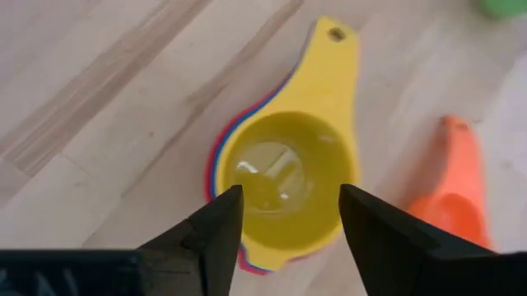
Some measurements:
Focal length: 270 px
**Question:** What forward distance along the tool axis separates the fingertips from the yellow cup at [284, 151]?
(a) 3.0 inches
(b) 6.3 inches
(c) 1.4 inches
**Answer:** a

